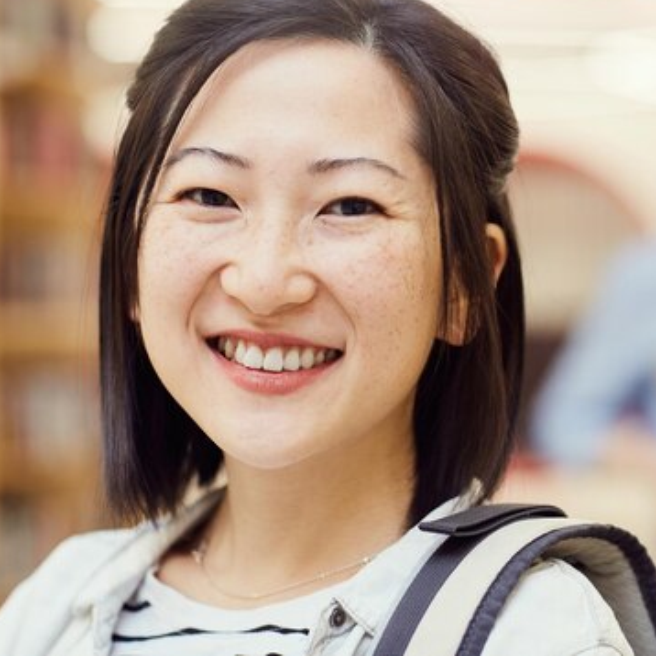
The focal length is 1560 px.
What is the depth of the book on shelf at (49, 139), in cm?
494.9
